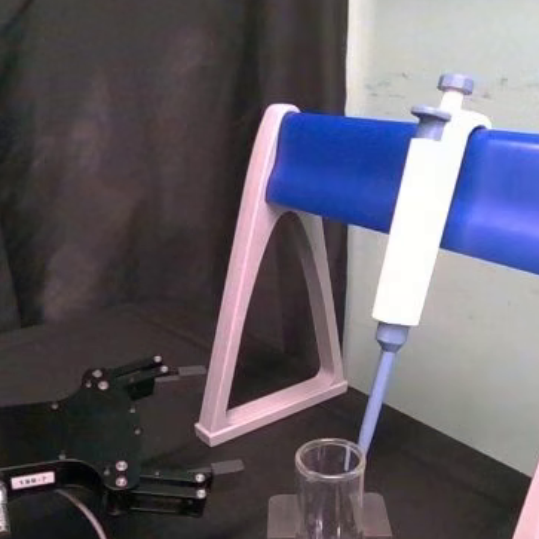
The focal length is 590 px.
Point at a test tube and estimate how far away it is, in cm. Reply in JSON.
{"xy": [330, 464], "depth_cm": 15.1}
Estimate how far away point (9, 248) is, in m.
0.67
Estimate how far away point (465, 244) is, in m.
0.33
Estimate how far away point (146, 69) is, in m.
0.69
